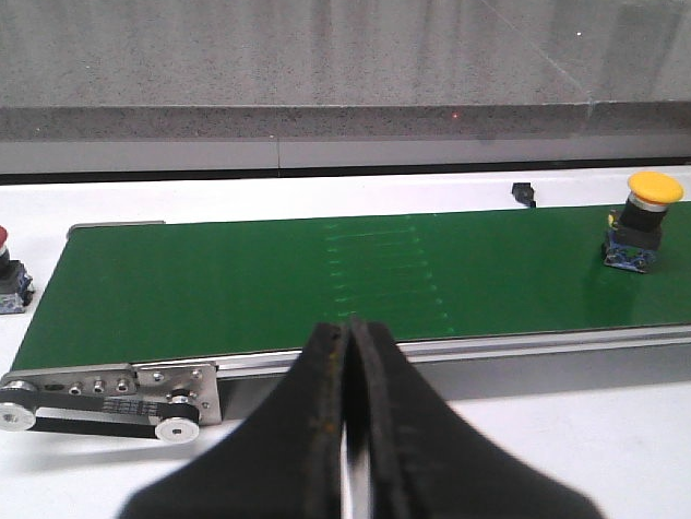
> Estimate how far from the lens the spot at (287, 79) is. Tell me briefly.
Somewhere near 64.8 cm.
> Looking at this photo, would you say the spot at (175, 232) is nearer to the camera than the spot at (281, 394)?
No.
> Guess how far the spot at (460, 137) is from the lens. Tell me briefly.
Somewhere near 64.1 cm.
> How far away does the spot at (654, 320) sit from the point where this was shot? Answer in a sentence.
The spot at (654, 320) sits about 39.3 cm away.
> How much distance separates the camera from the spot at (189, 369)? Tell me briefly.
Around 35.8 cm.
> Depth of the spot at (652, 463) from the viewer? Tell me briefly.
Maybe 38.5 cm.
